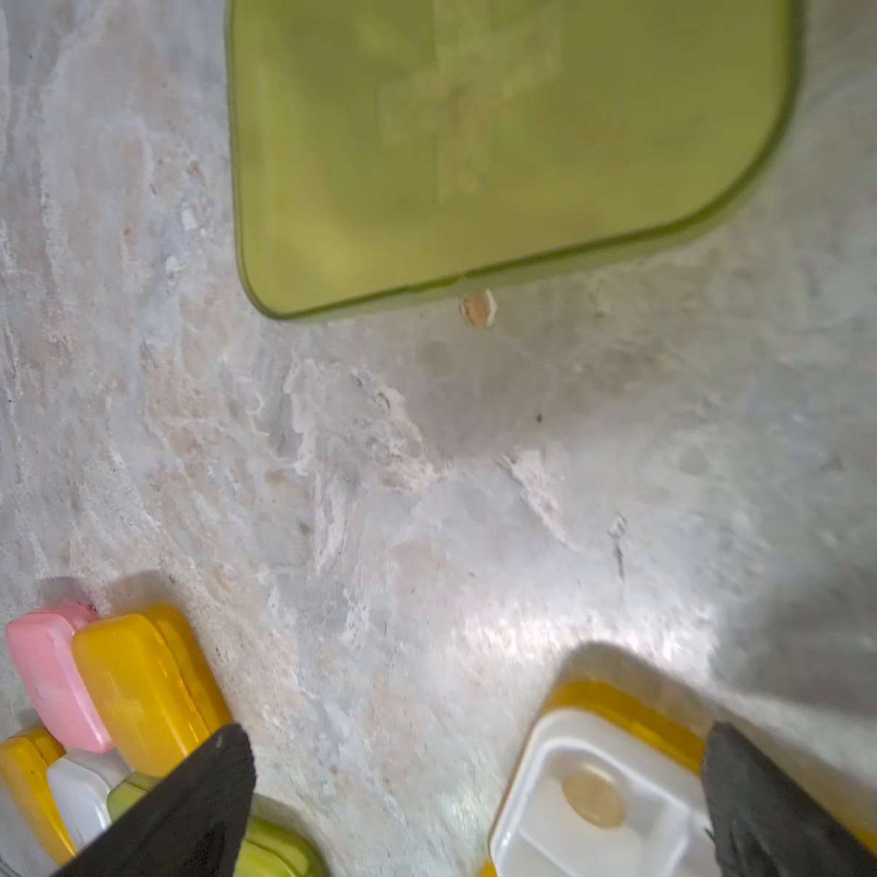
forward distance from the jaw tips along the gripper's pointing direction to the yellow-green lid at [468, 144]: 2.0 inches.
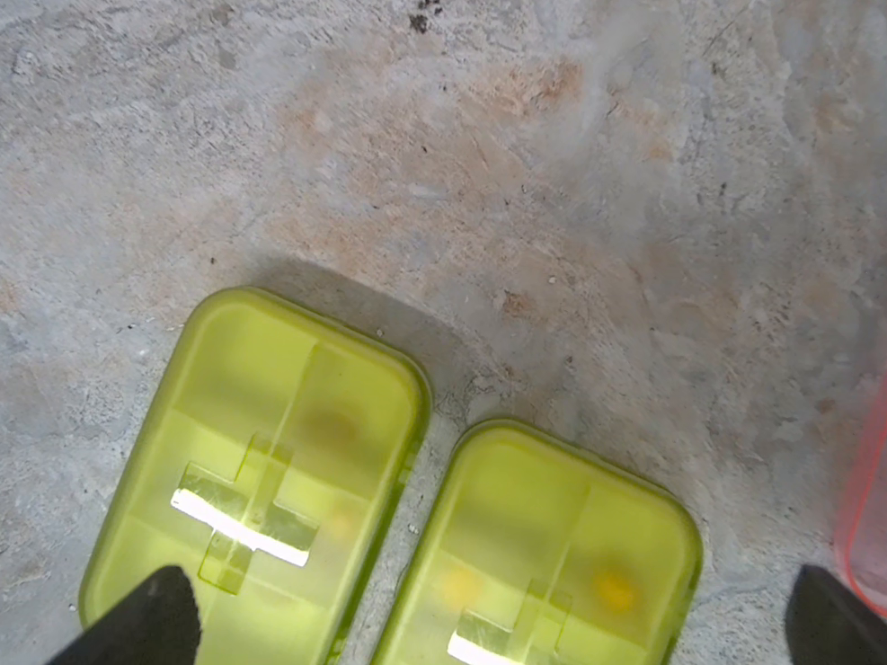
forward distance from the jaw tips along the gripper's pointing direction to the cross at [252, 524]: 1.9 inches.
